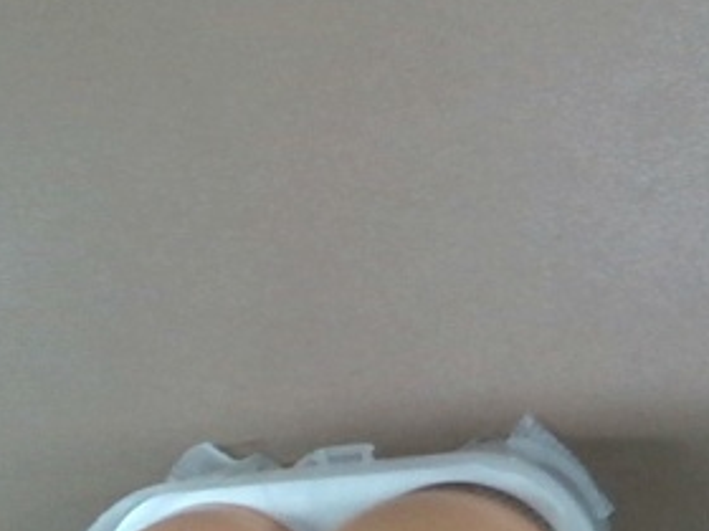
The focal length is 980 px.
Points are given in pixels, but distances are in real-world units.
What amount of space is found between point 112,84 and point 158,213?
0.03 meters

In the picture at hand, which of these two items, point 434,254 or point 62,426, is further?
point 62,426

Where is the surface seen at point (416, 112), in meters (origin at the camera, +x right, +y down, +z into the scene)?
(0.014, -0.034, 0.217)

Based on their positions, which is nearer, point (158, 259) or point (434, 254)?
point (434, 254)

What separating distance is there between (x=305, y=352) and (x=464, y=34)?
0.08m

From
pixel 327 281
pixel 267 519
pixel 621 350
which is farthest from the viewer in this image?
pixel 327 281

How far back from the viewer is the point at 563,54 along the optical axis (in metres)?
0.21

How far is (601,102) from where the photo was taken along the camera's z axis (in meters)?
0.20

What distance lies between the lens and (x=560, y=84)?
0.21 m

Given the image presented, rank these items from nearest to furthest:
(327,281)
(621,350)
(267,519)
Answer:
(267,519), (621,350), (327,281)

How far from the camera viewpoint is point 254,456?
225 mm

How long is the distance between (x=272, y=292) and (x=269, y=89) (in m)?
0.05

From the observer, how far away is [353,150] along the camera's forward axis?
221mm

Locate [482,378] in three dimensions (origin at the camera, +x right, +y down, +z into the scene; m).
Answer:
(0.028, 0.024, 0.210)

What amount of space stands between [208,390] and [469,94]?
89 millimetres

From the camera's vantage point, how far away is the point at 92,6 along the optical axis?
24.3 centimetres

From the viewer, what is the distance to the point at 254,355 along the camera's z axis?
227 mm

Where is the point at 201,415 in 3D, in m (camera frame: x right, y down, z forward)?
(-0.034, 0.034, 0.230)

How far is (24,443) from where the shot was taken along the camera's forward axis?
0.24 m

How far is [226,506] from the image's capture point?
0.597 feet

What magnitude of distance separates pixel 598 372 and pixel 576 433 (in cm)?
1.4

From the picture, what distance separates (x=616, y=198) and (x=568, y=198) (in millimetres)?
10

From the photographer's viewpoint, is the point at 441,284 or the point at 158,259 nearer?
the point at 441,284
